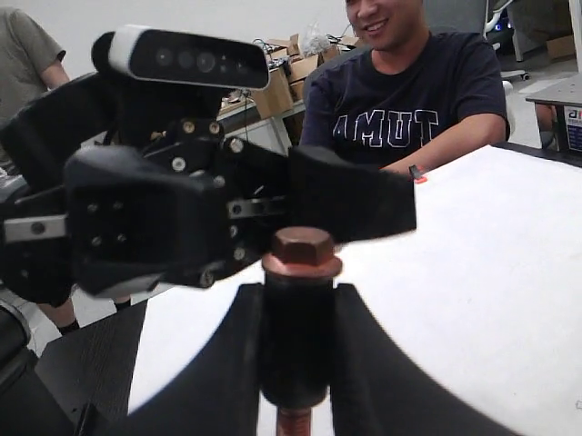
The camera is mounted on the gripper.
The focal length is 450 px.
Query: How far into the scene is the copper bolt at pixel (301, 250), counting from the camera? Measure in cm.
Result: 10.6cm
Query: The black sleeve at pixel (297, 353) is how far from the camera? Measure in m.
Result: 0.106m
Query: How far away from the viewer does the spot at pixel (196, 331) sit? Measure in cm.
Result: 54.2cm
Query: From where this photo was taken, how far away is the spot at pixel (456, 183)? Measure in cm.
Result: 66.8cm
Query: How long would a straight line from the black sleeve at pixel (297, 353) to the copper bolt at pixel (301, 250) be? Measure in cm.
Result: 2.5cm
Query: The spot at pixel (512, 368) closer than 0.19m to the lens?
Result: no
